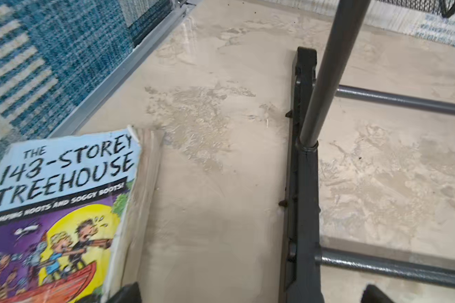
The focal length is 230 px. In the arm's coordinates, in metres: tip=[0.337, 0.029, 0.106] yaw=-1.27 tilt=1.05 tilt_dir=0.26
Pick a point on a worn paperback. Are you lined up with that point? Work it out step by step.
Worn paperback: at (49, 216)
Where the gripper would land if lowered vertically: (244, 289)
Offset right in the image: about -0.134 m
Offset up in the image: about 0.038 m
Image right, in the arm's axes = (cos(yaw), sin(yaw)) = (cos(-1.27), sin(-1.27)) = (0.296, -0.955)
Image up, in the arm's axes = (-sin(yaw), cos(yaw)) = (0.955, 0.296)
Move = offset right * image right + offset up * image up = -0.134 * (0.296, -0.955) + 0.038 * (0.955, 0.296) = (-0.003, 0.139) m
New position = tip + move = (0.337, 0.029) + (-0.003, 0.139) = (0.334, 0.168) m
Distance to move = sqrt((-0.003)^2 + 0.139^2) = 0.139 m
Lined up (within 0.02 m)? 0.139 >= 0.02, so no
